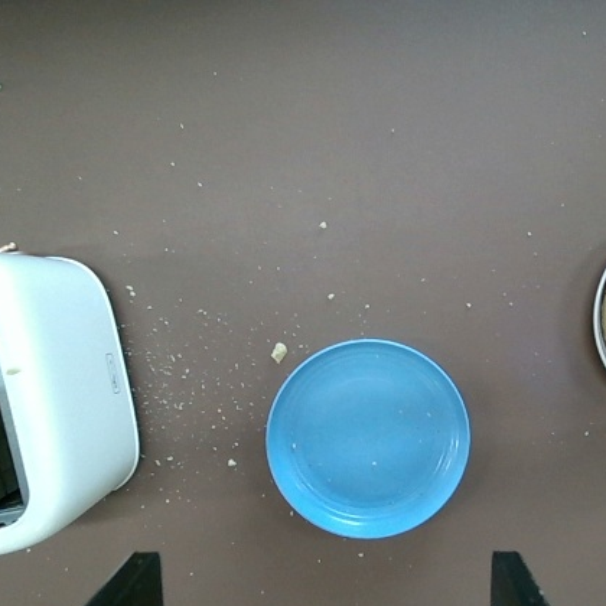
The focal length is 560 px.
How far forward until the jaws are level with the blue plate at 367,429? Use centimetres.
39.2 centimetres

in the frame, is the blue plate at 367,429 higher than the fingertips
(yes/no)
Yes

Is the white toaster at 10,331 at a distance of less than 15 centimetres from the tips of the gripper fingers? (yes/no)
No

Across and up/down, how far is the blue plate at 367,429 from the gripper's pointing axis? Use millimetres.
13 millimetres to the right, 49 millimetres down

